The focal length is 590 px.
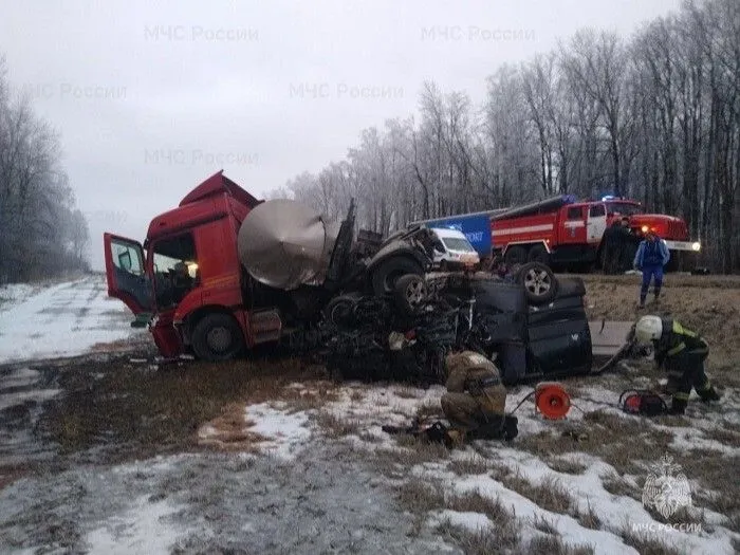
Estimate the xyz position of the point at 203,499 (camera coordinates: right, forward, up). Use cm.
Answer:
(-115, 410, -154)

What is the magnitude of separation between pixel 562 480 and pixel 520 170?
3631 centimetres

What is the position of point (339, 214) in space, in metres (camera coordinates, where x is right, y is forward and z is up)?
(-2.41, 47.34, 5.08)

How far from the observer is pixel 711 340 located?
9867 mm

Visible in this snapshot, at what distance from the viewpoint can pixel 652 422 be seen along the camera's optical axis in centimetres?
617

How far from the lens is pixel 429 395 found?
7344 mm

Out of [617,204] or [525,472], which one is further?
[617,204]

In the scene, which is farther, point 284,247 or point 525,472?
point 284,247

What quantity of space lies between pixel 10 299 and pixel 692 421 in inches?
1089

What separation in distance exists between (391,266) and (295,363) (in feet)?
7.42

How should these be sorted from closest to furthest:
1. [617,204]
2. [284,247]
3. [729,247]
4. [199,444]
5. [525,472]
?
[525,472]
[199,444]
[284,247]
[617,204]
[729,247]

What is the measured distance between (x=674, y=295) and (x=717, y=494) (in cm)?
867

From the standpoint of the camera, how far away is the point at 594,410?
259 inches

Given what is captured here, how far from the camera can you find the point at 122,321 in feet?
58.8

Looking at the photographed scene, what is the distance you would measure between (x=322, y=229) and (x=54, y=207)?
198ft

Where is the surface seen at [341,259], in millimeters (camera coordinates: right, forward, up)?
(-455, 9586, 292)

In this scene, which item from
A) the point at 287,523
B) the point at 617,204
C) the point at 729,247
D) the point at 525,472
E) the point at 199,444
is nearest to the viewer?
the point at 287,523

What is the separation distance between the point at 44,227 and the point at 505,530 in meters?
51.5

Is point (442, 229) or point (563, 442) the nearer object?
point (563, 442)

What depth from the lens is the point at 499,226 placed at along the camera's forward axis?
23.4m

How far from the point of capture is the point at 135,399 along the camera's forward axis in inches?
295

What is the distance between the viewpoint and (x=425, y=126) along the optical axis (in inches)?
1709

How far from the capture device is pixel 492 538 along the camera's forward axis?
345 centimetres
